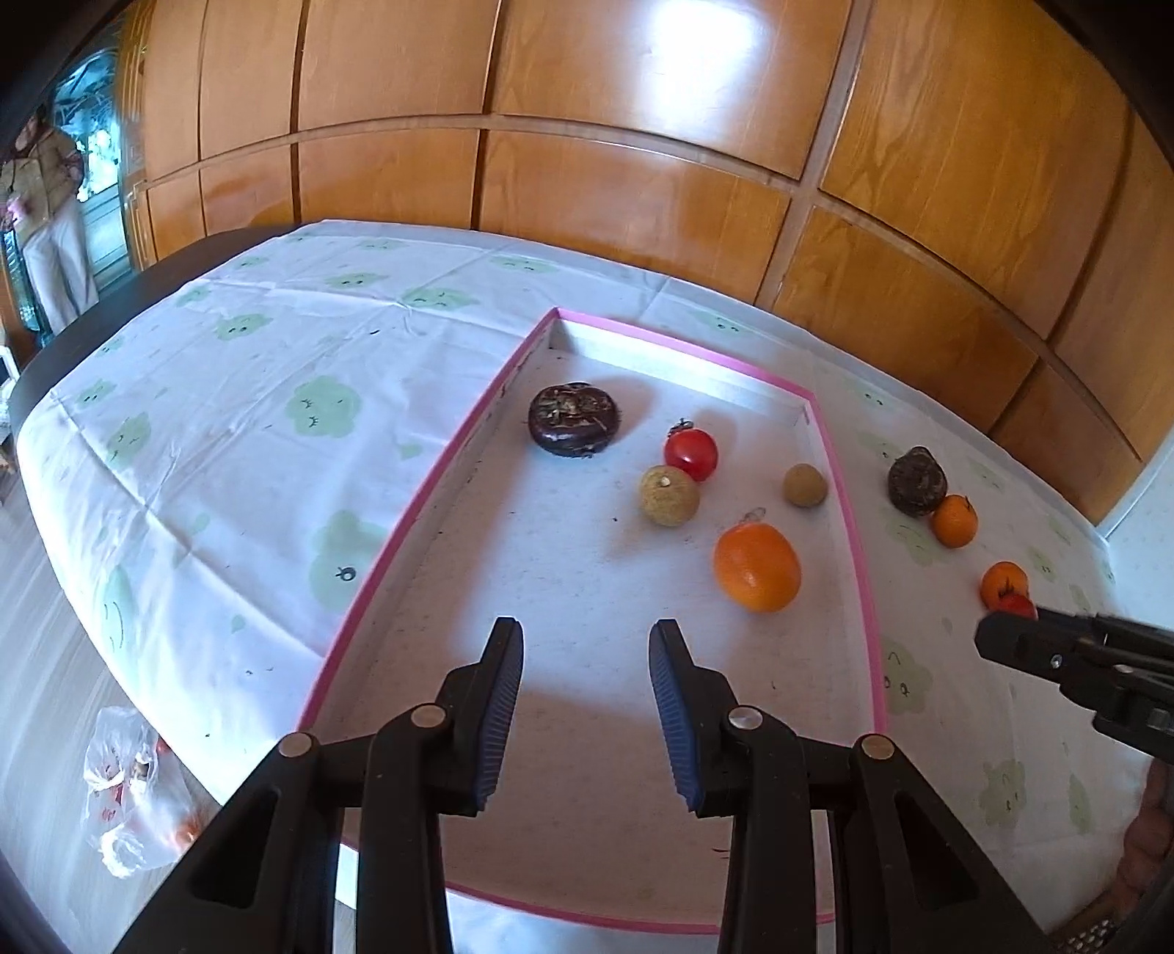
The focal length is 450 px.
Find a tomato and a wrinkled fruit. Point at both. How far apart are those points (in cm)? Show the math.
Tomato: pixel (690, 453), depth ≈ 21.8 cm
Wrinkled fruit: pixel (574, 419), depth ≈ 21.2 cm
Difference across the image ≈ 5.9 cm
Depth difference = 21.8 - 21.2 = 0.6 cm
Straight-line distance = √(difference across the image² + depth difference²) = √(5.9² + 0.6²) = 5.9 cm
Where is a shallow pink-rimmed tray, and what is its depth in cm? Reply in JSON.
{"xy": [850, 546], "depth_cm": 19.1}
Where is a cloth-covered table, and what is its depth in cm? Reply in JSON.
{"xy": [243, 456], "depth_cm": 19.7}
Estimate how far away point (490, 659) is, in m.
0.099
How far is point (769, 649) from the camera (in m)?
0.176
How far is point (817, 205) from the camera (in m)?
0.363
